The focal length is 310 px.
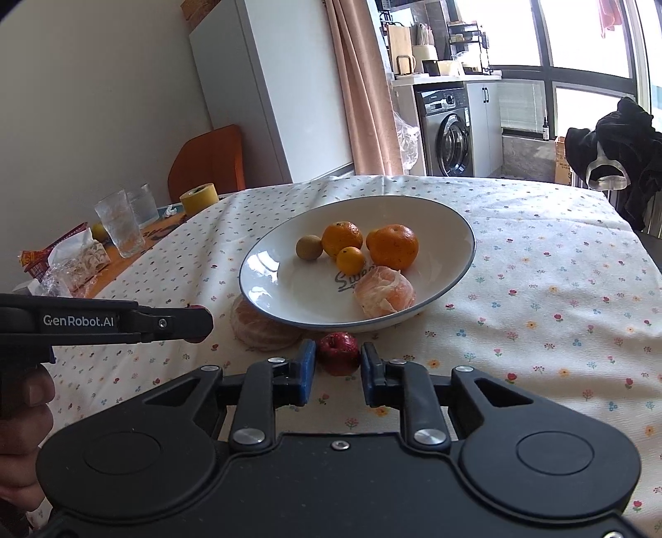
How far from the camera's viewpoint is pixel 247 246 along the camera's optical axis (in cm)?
40.3

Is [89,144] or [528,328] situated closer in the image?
[528,328]

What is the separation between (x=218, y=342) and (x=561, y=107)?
9.480 feet

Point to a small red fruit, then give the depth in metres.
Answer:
(338, 352), 0.127 metres

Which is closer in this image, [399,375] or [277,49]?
[399,375]

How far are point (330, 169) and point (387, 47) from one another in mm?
877

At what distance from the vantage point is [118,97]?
925 mm

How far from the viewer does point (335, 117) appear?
1.136 meters

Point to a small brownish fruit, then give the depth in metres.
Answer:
[308,247], 0.309 metres

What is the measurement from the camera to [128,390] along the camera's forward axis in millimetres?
214

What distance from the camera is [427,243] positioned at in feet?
0.931

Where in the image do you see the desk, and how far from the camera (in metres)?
(538, 269), 0.238 metres

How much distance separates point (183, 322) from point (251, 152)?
3.834 ft

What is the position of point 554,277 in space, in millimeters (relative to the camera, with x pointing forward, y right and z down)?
(223, 187, 5)

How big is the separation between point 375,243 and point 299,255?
3.40 inches

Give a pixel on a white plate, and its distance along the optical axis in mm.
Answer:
(269, 265), 298 mm

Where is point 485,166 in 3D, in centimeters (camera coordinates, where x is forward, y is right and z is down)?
(214.0, 114.3, -83.6)

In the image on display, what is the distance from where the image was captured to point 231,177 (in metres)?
1.080

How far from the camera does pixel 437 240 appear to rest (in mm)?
273

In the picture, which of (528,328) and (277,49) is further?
(277,49)

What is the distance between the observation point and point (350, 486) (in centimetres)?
4.3
